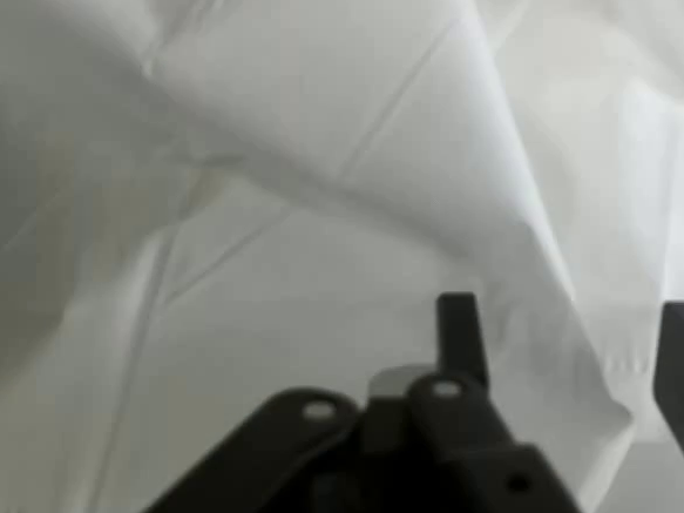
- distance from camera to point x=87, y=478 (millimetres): 229
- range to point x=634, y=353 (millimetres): 182
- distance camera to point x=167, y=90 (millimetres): 206
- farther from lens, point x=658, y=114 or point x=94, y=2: point x=94, y=2
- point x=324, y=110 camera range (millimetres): 192
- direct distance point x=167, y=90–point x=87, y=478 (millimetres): 102
